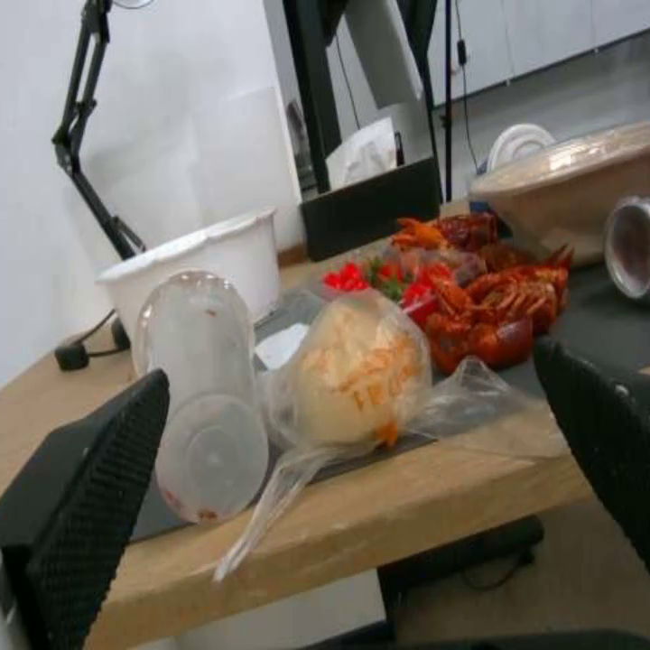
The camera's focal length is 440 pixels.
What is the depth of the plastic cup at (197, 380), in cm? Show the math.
Real span ≈ 14.4 cm
Edges: (183, 271), (216, 519)
Apparent span = sqrt((216 - 183)^2 + (519 - 271)^2) = 250 px
Distance from the camera = focal length * real span / apparent span = 440 * 14.4 / 250 = 25.3 cm
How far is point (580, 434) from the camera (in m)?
0.10
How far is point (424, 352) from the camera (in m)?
0.24
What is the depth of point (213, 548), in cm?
21.5
